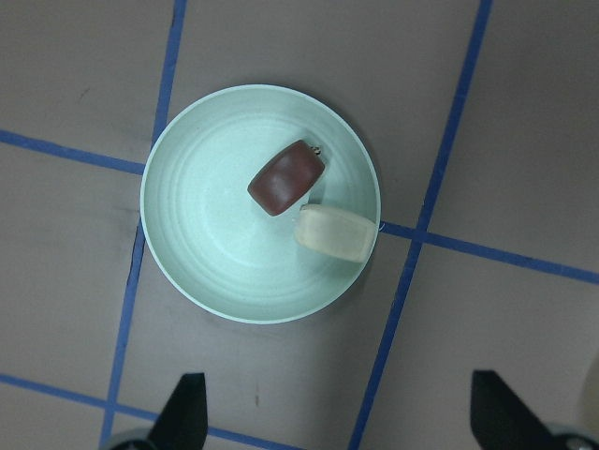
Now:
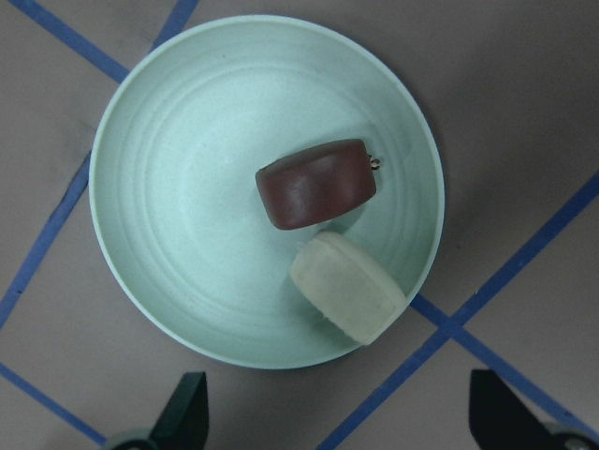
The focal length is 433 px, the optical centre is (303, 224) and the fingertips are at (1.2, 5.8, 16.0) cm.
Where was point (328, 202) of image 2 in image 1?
[298, 183]
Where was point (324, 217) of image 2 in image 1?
[300, 194]
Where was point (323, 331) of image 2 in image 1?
[336, 274]
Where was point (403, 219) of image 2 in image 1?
[352, 177]
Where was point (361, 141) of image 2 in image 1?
[302, 140]
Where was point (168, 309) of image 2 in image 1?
[230, 307]
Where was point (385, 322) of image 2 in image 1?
[364, 239]
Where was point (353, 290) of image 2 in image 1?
[336, 230]
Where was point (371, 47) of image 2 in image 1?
[282, 84]
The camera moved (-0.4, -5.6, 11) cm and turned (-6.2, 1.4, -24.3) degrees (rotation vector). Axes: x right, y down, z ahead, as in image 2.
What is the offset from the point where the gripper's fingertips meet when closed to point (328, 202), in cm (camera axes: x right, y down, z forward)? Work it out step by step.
Match in image 1: (298, 183)
Lens distortion: small
Corrected for the turn = (298, 183) rotated by (6.2, -1.4, 24.3) degrees = (315, 136)
Shift in y = 136 − 202 = -66 px
Pixels from centre = 136 − 224 = -88 px
Depth = (focal length × move down − pixels from centre × move ahead) / shift = (433 × (-5.6) − (-88) × 11) / (-66) = (-2424.8 − (-968)) / (-66) = -1456.8 / (-66) = 22.1 cm
Right of the camera = (x − centre x) × depth / focal length = (328 − 303) × 22.1 / 433 = 1.3 cm
Down from the camera = (y − centre y) × depth / focal length = (202 − 224) × 22.1 / 433 = -1.1 cm
Offset = (right, down, depth) − fingertips = (1.3, -1.1, 22.1) − (1.2, 5.8, 16.0) = (0.1, -6.9, 6.1) cm
If I closed now, would that point be between the fingertips? no
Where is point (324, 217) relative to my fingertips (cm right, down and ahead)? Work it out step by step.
Match in image 1: (300, 194)
Lens distortion: small
Corrected for the turn = (300, 194) rotated by (6.2, -1.4, 24.3) degrees = (312, 147)
Shift in y = 147 − 217 = -70 px
Pixels from centre = 147 − 224 = -77 px
Depth = (focal length × move down − pixels from centre × move ahead) / shift = (433 × (-5.6) − (-77) × 11) / (-70) = (-2424.8 − (-847)) / (-70) = -1577.8 / (-70) = 22.5 cm
Right of the camera = (x − centre x) × depth / focal length = (324 − 303) × 22.5 / 433 = 1.1 cm
Down from the camera = (y − centre y) × depth / focal length = (217 − 224) × 22.5 / 433 = -0.4 cm
Offset = (right, down, depth) − fingertips = (1.1, -0.4, 22.5) − (1.2, 5.8, 16.0) = (-0.1, -6.2, 6.5) cm
If I closed now, would that point be between the fingertips? no
